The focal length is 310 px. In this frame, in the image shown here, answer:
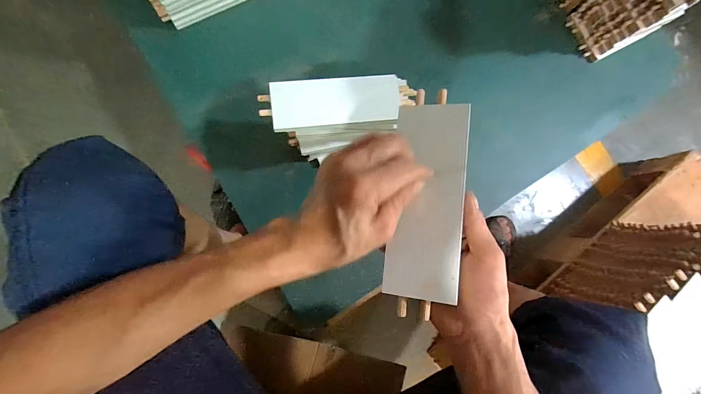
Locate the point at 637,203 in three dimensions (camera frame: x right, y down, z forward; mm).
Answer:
(687, 17, 741)

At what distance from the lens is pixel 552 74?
2.471 feet

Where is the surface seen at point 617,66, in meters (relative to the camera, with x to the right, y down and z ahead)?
(0.648, -0.317, 0.754)

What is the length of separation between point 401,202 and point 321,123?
0.22 metres

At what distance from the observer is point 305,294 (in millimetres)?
601

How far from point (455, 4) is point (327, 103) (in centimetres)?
54.2

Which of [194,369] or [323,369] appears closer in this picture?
[194,369]

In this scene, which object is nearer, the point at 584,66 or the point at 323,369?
the point at 323,369

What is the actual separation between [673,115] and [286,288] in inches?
42.17

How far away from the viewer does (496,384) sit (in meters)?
0.26

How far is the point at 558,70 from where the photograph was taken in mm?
753

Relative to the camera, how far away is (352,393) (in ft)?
1.33

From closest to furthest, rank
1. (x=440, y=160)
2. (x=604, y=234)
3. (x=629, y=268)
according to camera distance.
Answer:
(x=440, y=160) → (x=629, y=268) → (x=604, y=234)

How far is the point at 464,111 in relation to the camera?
0.27 m

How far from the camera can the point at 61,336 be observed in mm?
209

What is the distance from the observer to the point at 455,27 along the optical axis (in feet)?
2.48

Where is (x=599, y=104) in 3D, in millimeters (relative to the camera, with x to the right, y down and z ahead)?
(615, -229, 765)

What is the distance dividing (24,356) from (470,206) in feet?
1.10

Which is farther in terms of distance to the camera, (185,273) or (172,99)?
(172,99)

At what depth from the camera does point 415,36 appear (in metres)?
0.76

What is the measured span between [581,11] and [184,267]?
97.2 cm

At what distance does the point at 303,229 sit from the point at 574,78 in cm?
83.3

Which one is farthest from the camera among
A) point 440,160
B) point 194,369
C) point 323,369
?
point 323,369
